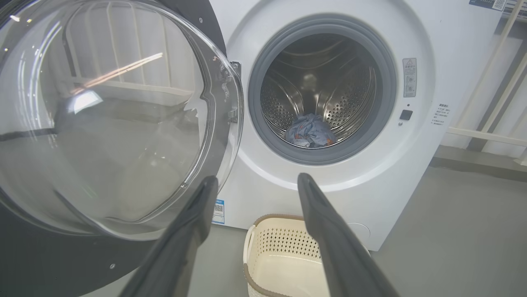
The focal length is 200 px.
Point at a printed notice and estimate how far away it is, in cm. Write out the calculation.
Location: (409, 62)
Edge pixels: (409, 58), (410, 96)
Size in pixels = √((410 - 409)² + (96 - 58)²) = 38 px
Actual size ≈ 7.7 cm
Distance from the camera = focal length · actual size / size in pixels = 200 · 7.7 / 38 = 40.5 cm
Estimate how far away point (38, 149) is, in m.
0.153
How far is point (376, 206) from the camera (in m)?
0.524
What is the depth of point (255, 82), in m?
0.445
